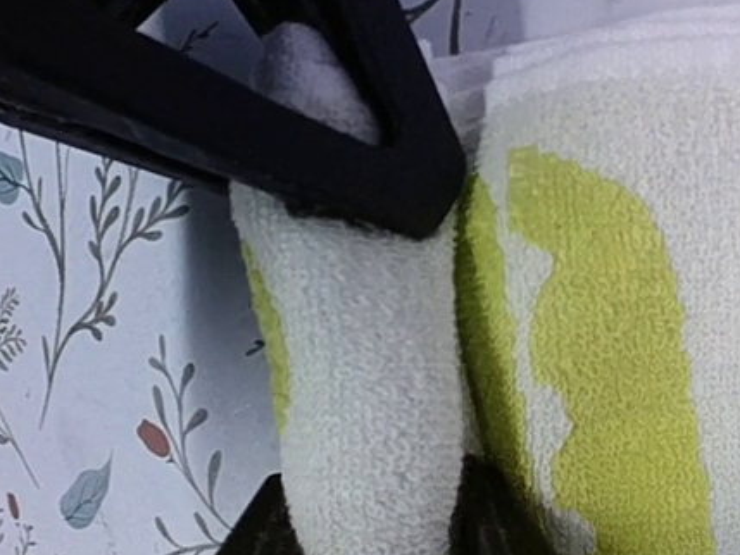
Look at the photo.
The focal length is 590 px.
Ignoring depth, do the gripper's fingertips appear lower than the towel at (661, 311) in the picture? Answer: yes
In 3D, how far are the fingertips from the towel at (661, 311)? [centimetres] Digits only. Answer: 5.6
